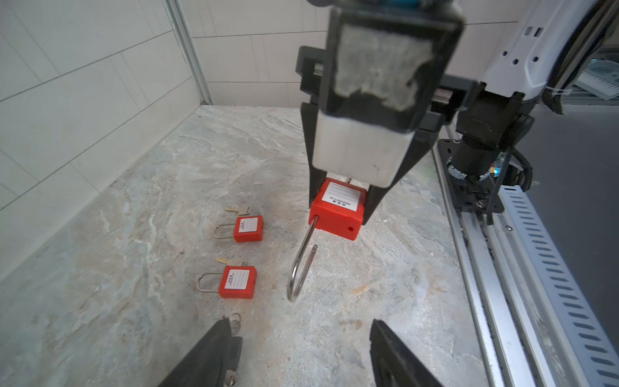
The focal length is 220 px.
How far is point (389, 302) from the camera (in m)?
0.29
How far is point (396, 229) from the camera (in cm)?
36.5
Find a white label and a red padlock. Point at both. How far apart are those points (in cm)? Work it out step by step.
White label: pixel (340, 195), depth ≈ 16.6 cm
Red padlock: pixel (237, 286), depth ≈ 30.2 cm
Difference in the image plane ≈ 16.3 cm
Depth difference = 30.2 - 16.6 = 13.6 cm
Straight-line distance = sqrt(difference in the image plane^2 + depth difference^2) = sqrt(16.3^2 + 13.6^2) = 21.2 cm
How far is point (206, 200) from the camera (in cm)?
45.0
